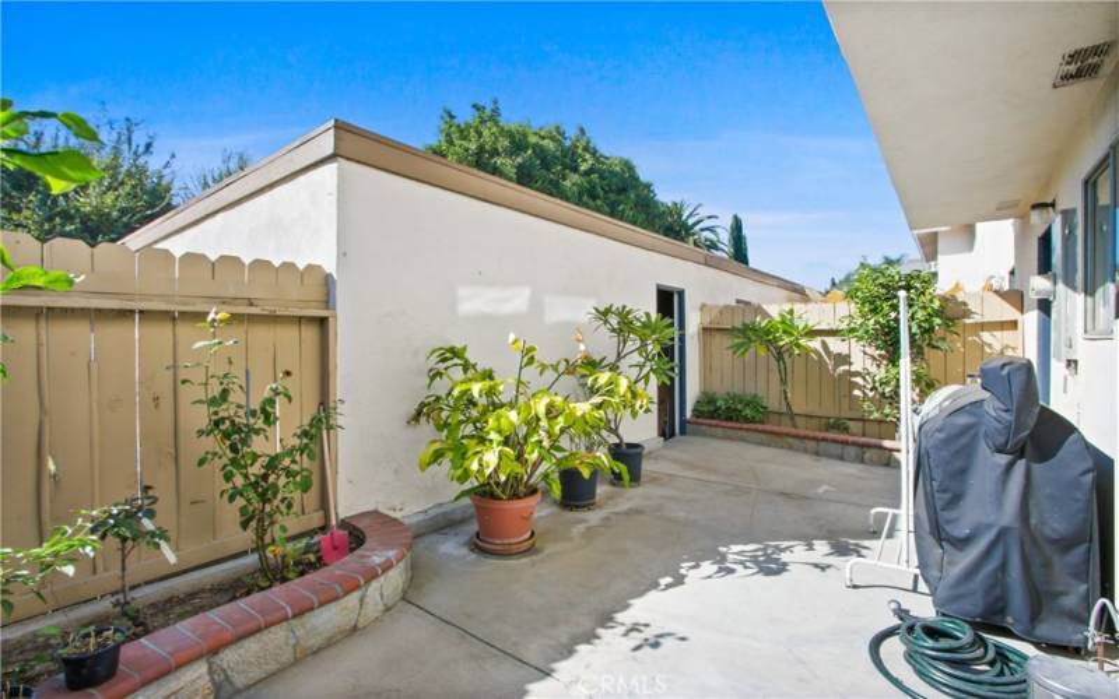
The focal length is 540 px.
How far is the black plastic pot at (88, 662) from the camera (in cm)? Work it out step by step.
Endpoints: (57, 656), (120, 656)
Actual span: about 21.0 cm
Apparent span = 120 - 57 = 63 px
Depth = focal length * actual span / apparent span = 540 * 21.0 / 63 = 180.0 cm
